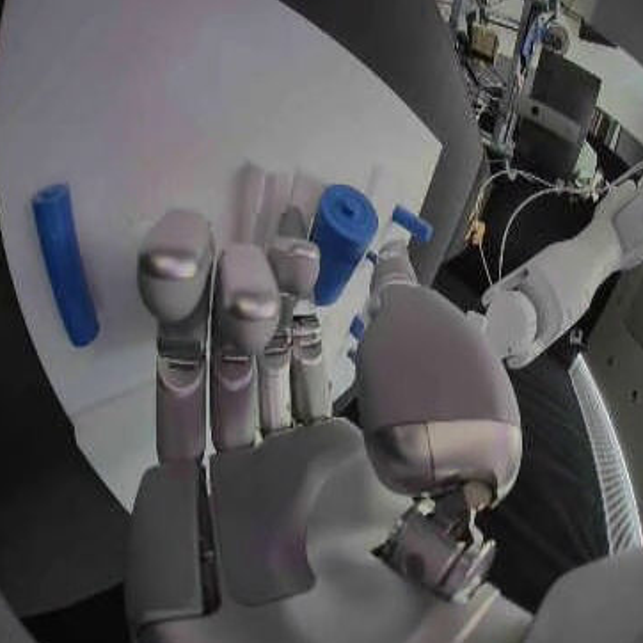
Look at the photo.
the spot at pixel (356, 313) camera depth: 30 cm
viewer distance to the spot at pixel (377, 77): 13 cm
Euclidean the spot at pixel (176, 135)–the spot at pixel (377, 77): 14 cm
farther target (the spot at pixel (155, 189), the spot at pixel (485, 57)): The spot at pixel (485, 57)
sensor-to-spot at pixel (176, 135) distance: 8 cm
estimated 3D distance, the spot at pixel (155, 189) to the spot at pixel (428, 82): 25 cm
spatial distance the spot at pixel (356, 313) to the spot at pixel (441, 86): 25 cm
